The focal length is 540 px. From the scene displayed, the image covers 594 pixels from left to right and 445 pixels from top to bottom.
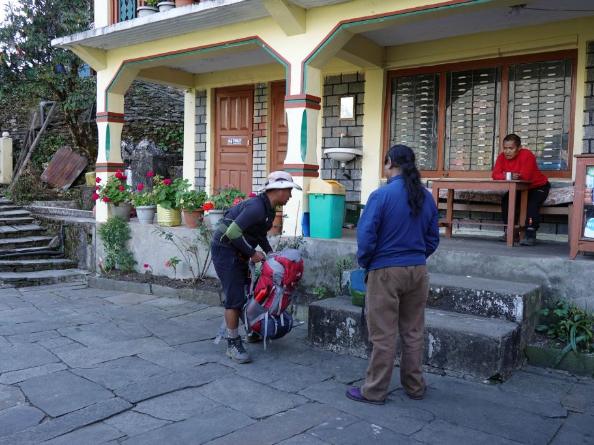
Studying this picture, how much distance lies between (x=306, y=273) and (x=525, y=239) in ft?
8.48

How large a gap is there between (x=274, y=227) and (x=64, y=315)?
2.77 m

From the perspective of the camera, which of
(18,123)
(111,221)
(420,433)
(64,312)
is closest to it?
(420,433)

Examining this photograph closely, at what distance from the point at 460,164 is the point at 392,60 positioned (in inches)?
76.7

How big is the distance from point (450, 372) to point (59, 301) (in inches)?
212

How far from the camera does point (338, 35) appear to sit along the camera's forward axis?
6.43m

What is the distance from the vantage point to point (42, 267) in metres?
9.49

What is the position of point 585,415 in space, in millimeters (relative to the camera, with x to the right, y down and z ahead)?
(1931, 1293, 3593)

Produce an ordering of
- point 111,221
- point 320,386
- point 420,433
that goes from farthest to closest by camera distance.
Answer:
1. point 111,221
2. point 320,386
3. point 420,433

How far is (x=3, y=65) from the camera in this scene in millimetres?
12076

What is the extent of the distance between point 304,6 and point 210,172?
4.84 m

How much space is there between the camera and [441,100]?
26.0ft

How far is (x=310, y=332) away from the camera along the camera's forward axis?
16.8 feet

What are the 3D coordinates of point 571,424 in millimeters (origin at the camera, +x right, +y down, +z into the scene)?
(1761, 1296, 3441)

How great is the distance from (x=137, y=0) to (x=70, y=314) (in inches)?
193

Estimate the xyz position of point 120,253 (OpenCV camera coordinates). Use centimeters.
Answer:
(-285, 49, 876)

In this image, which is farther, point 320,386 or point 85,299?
point 85,299

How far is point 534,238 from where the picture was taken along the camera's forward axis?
618 centimetres

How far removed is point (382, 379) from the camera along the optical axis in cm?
367

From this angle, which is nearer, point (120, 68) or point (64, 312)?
point (64, 312)

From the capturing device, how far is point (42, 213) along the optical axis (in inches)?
454

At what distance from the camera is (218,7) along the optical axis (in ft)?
22.5

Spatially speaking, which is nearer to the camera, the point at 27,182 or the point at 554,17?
the point at 554,17
